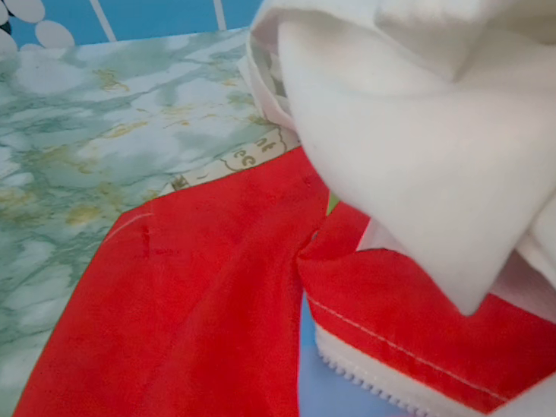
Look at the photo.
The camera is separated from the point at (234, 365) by 17.4 centimeters.
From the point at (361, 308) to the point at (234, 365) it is 4.7 centimeters.
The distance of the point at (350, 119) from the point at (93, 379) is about 14.7 centimeters.
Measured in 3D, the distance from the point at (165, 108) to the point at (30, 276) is 12.3 centimeters.
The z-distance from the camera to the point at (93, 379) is 20.9 centimeters.
